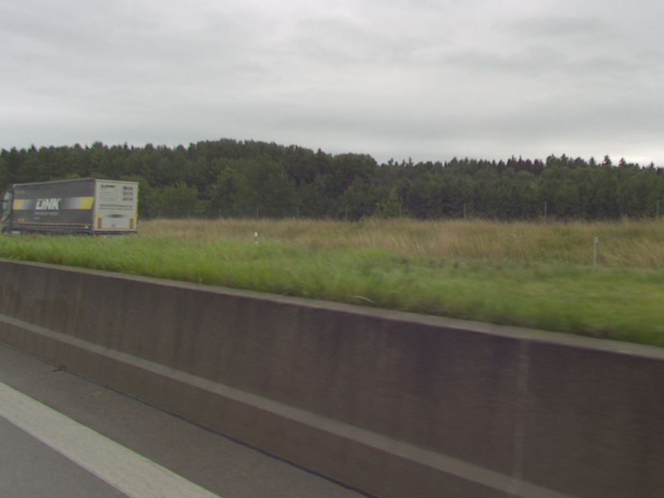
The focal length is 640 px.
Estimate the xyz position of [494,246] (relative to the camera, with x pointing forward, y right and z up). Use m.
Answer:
(30.18, 7.90, 0.11)

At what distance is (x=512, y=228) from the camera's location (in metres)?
32.7

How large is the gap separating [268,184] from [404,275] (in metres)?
64.5

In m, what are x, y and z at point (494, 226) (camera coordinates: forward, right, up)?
(33.67, 8.82, 1.18)

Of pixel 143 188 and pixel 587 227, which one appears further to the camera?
pixel 143 188

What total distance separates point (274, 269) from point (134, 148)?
31512mm

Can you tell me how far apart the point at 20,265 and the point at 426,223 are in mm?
30565

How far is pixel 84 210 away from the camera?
38.4m

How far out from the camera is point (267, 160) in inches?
2662

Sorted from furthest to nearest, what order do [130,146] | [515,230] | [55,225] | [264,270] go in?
[55,225] → [130,146] → [515,230] → [264,270]

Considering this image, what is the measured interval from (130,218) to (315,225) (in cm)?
1286

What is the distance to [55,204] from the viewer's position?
41.7 metres

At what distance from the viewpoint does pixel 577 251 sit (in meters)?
27.2

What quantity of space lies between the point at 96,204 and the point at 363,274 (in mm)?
33523

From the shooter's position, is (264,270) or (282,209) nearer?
(264,270)

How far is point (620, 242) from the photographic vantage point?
26.9 m

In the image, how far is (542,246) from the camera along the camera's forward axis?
2855 cm

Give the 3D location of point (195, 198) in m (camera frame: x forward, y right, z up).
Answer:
(81.48, -16.76, 6.24)

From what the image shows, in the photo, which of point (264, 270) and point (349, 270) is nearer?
point (349, 270)

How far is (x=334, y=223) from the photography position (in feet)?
149

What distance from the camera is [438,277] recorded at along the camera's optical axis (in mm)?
5608

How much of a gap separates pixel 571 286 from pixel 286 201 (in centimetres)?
6299

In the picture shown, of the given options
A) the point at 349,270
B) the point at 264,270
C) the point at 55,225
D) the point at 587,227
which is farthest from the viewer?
the point at 55,225
